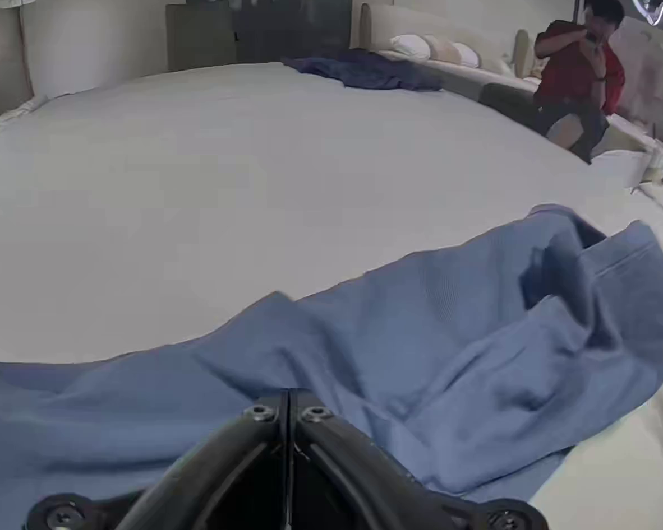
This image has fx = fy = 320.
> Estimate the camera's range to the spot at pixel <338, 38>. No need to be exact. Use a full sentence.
The depth of the spot at pixel <338, 38> is 245 cm.
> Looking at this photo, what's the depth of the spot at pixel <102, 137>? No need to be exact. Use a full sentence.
The spot at pixel <102, 137> is at a depth of 38 cm.
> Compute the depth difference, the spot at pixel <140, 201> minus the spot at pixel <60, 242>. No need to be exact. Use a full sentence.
The depth of the spot at pixel <140, 201> minus the depth of the spot at pixel <60, 242> comes out to 5 cm.
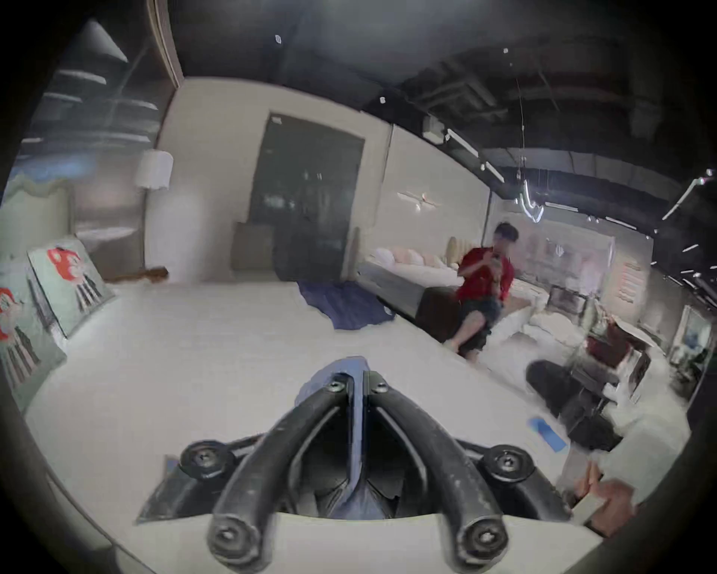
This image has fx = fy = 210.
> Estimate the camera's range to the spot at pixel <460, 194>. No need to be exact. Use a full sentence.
The depth of the spot at pixel <460, 194> is 407 cm.
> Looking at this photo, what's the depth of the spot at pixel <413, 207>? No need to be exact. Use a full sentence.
The spot at pixel <413, 207> is at a depth of 350 cm.
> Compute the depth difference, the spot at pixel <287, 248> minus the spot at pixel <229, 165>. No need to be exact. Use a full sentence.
The depth of the spot at pixel <287, 248> minus the depth of the spot at pixel <229, 165> comes out to 75 cm.
